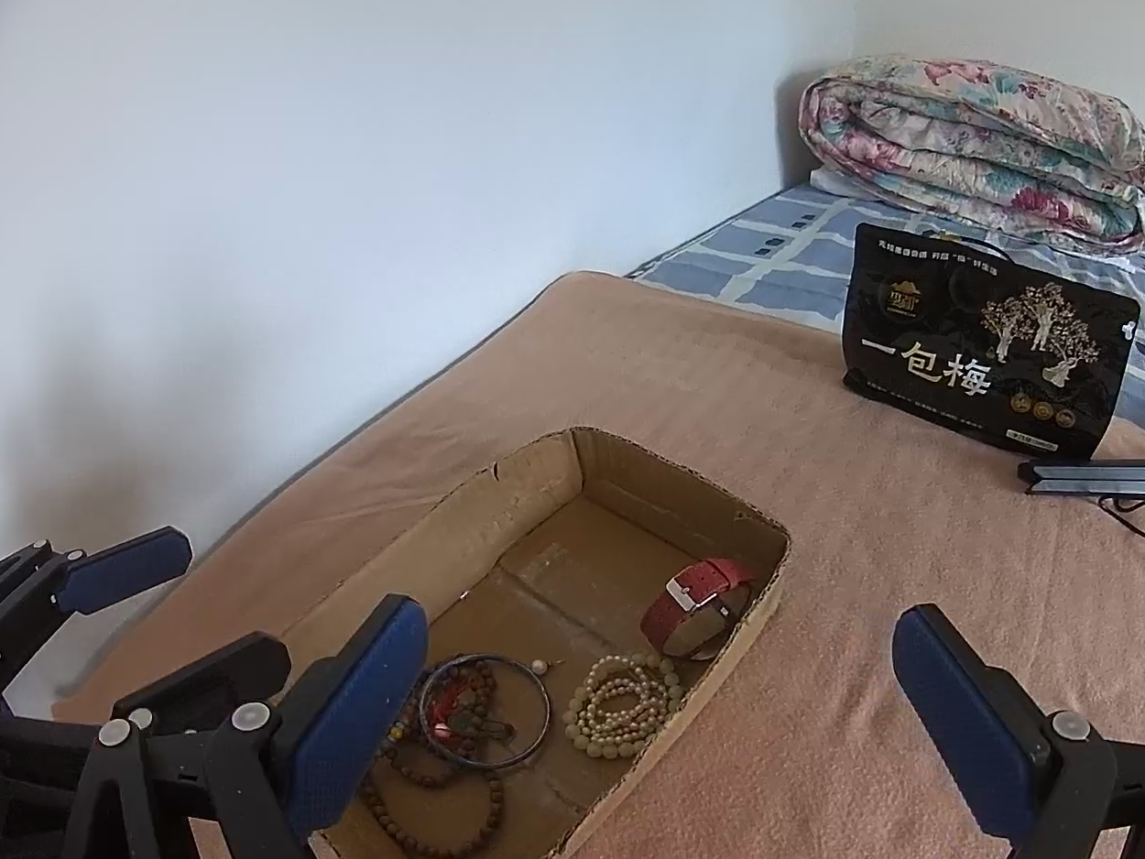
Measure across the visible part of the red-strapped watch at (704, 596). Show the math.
Actual size ≈ 5.6 cm
Edges: (666, 654), (729, 559)
Size in pixels = √((729 - 666)² + (654 - 559)²) = 114 px
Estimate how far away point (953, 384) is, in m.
0.402
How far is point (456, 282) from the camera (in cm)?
53.4
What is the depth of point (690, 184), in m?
0.809
